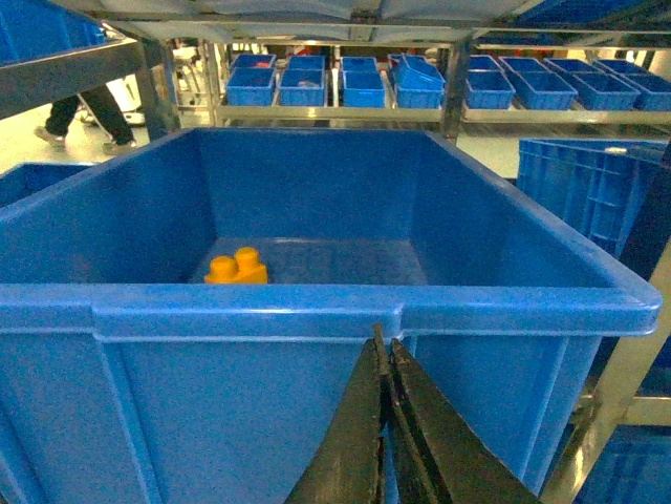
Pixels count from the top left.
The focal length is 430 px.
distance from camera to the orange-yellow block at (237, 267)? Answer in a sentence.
Measured from the camera, the orange-yellow block at (237, 267) is 497 mm away.

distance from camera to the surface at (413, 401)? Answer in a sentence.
Measured from the camera, the surface at (413, 401) is 76 mm away.

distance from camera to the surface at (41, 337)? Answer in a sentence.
Measured from the camera, the surface at (41, 337) is 175 mm away.

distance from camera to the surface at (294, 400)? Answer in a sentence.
Measured from the camera, the surface at (294, 400) is 189 mm away.

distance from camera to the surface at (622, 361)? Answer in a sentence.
Measured from the camera, the surface at (622, 361) is 338 mm away.

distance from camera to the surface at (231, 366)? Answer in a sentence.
Measured from the camera, the surface at (231, 366) is 180 mm away.

